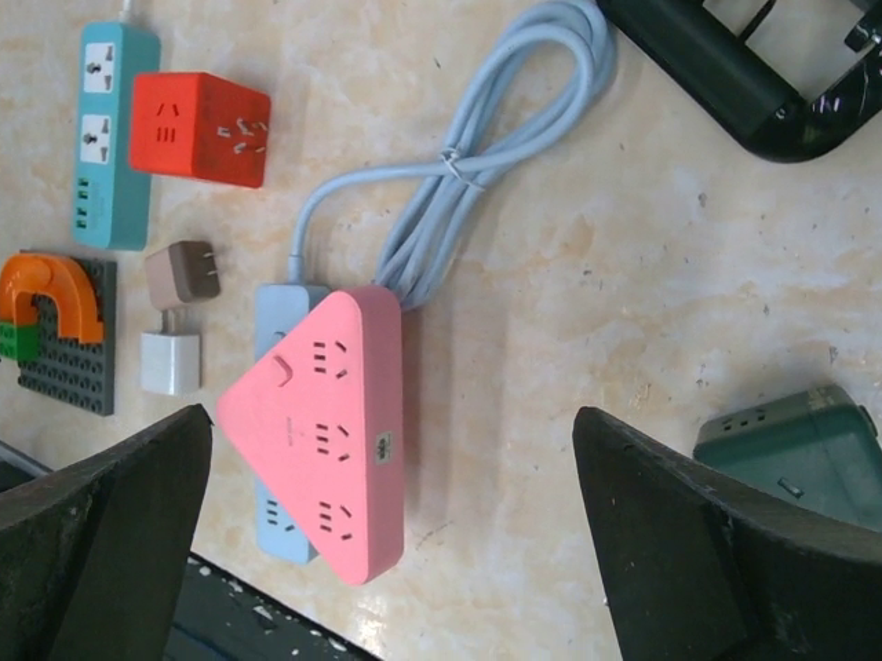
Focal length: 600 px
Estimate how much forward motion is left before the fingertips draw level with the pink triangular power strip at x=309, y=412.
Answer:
8.5 centimetres
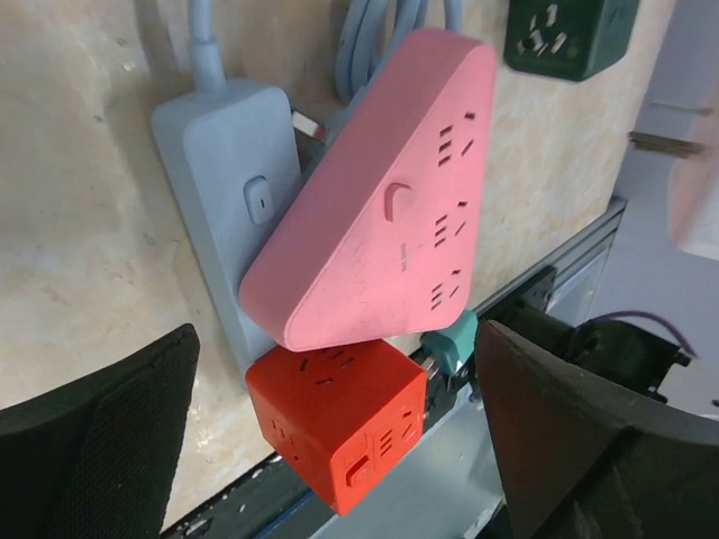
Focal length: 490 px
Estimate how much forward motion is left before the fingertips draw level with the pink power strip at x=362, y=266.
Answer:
4.0 centimetres
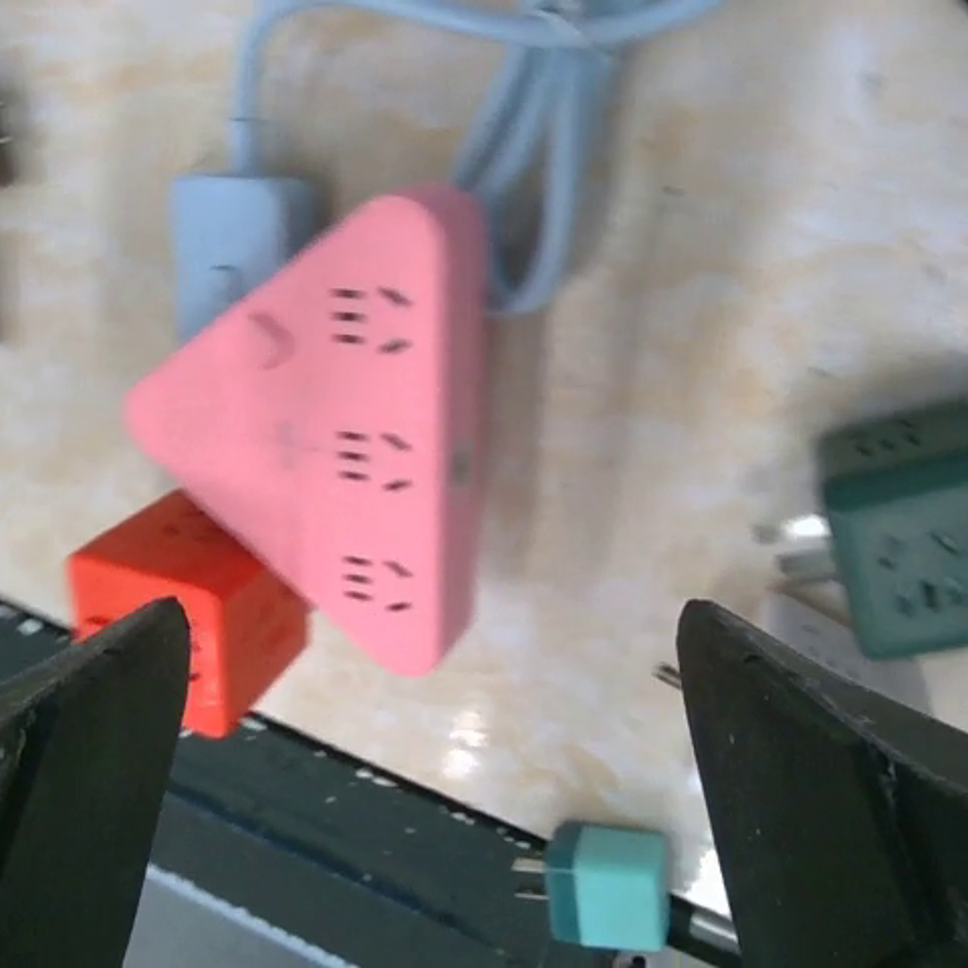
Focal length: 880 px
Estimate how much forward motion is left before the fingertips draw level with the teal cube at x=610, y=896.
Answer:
1.6 centimetres
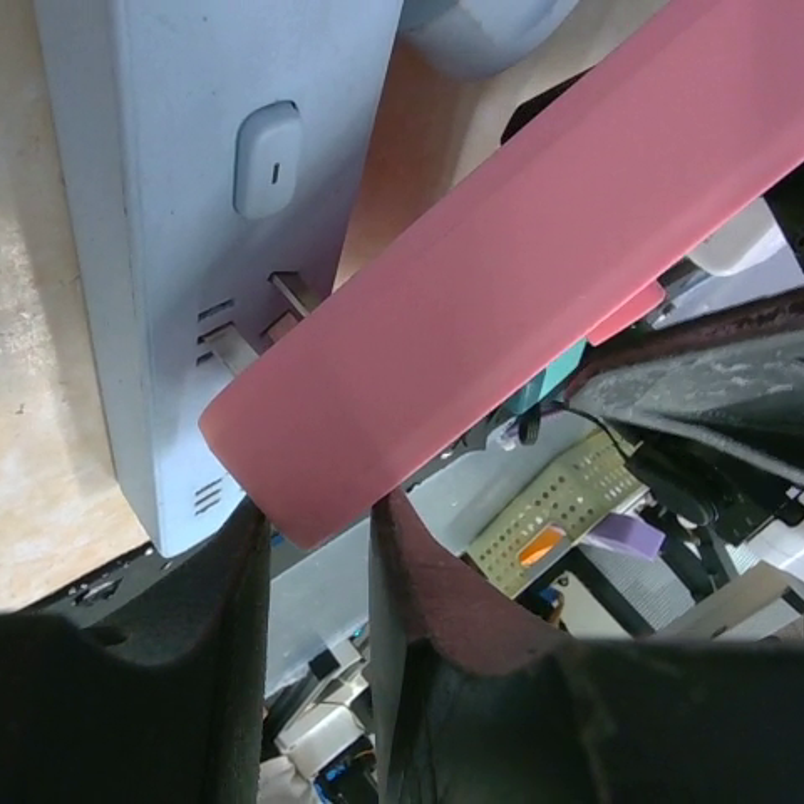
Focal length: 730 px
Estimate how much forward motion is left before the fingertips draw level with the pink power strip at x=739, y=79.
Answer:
1.7 centimetres
